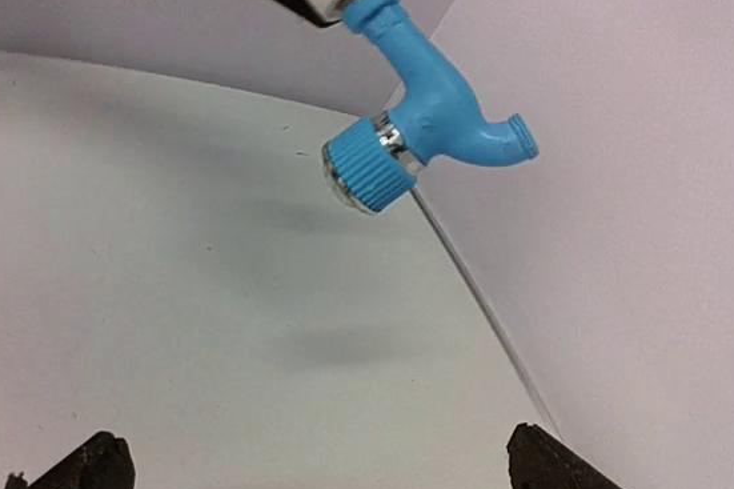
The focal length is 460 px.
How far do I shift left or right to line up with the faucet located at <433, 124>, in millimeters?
right: 44 millimeters
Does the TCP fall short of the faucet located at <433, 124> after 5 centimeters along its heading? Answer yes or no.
yes
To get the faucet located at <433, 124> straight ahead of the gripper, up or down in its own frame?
up
